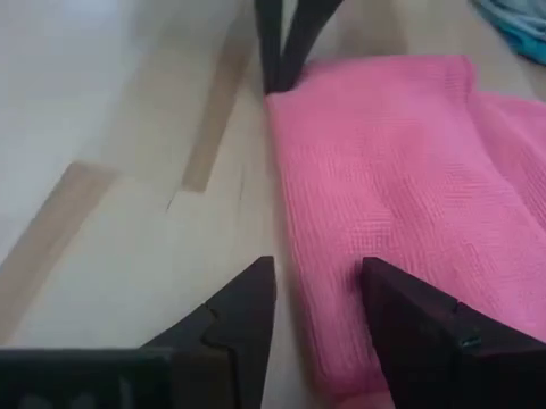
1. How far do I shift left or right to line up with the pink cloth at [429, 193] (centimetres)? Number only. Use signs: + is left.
-4.3
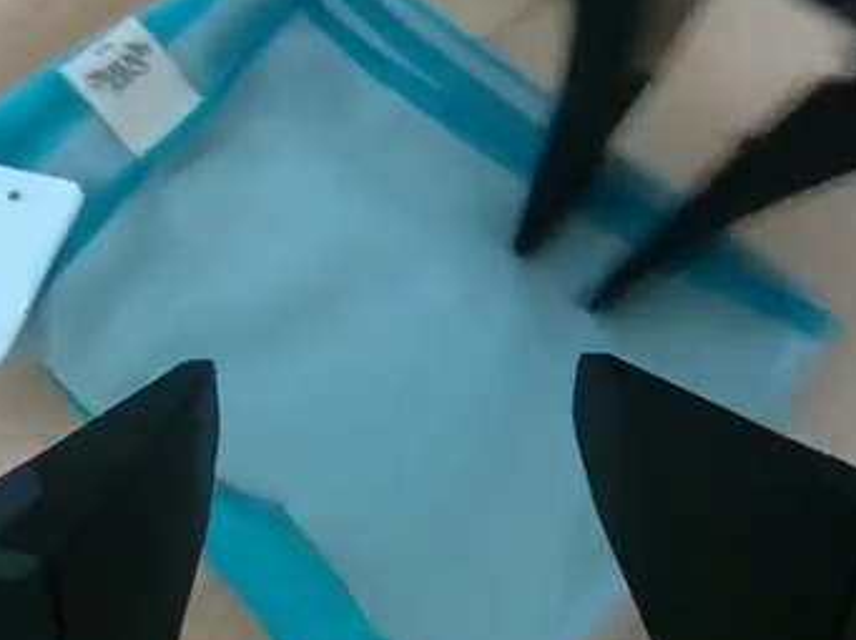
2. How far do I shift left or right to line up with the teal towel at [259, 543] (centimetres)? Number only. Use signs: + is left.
+2.4
